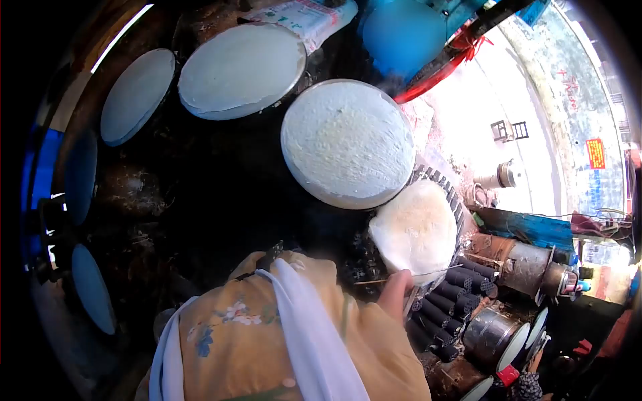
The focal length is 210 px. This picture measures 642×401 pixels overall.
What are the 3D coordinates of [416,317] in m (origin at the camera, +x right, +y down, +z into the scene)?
(0.611, 0.786, 1.323)

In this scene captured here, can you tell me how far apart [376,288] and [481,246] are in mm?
1175

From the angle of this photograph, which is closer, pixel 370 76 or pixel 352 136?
pixel 352 136

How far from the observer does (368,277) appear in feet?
2.243

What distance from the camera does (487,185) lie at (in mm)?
1793

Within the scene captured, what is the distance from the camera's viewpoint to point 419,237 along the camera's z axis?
680 millimetres

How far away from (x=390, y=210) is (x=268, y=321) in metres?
0.496

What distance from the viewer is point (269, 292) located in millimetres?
267

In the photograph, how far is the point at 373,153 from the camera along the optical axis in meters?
0.510

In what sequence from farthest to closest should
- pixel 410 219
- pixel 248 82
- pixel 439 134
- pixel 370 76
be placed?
pixel 439 134 → pixel 370 76 → pixel 410 219 → pixel 248 82

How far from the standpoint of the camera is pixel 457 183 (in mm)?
1721

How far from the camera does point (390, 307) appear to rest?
0.438 meters

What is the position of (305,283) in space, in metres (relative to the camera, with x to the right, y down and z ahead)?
(-0.045, 0.105, 0.294)

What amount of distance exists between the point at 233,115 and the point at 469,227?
185.7 centimetres

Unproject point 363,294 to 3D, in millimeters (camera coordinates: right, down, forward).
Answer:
(105, 305, 727)

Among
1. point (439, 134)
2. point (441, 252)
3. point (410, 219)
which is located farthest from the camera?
point (439, 134)

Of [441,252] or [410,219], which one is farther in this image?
[441,252]

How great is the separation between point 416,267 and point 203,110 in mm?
828

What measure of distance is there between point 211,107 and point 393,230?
0.643 m

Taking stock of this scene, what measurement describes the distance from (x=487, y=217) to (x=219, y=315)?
1916 mm

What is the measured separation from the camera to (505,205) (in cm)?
188.5

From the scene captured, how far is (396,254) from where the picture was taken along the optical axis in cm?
65.8

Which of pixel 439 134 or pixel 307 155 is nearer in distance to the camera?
pixel 307 155
